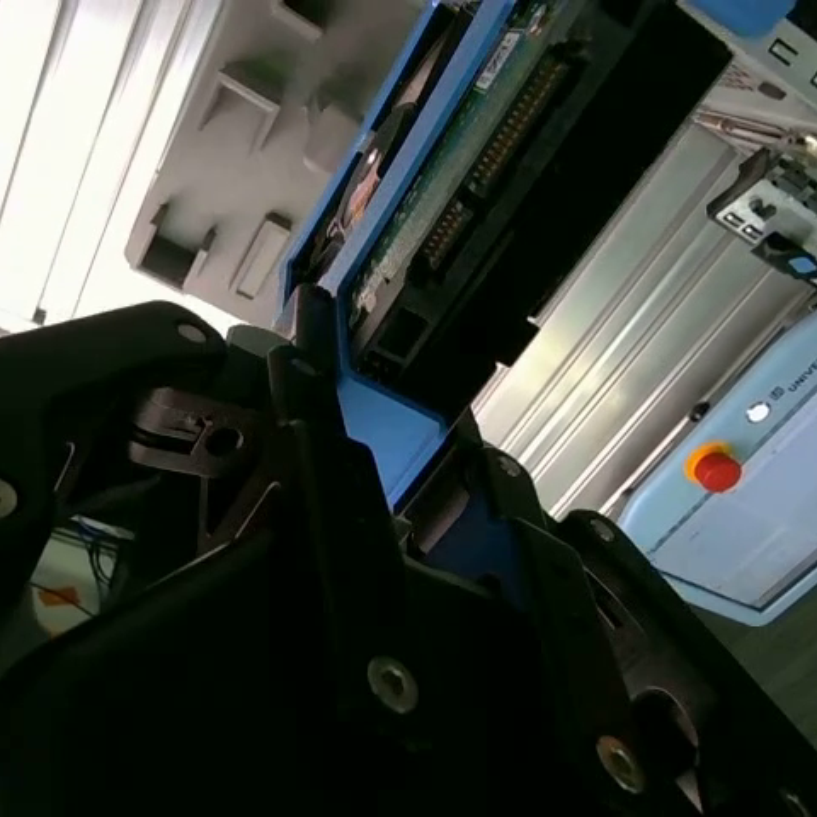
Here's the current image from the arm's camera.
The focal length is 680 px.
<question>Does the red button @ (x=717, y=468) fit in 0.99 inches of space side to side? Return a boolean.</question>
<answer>false</answer>
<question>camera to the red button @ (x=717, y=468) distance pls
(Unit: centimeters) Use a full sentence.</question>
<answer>The distance between the lens and the red button @ (x=717, y=468) is 48.1 centimeters.</answer>
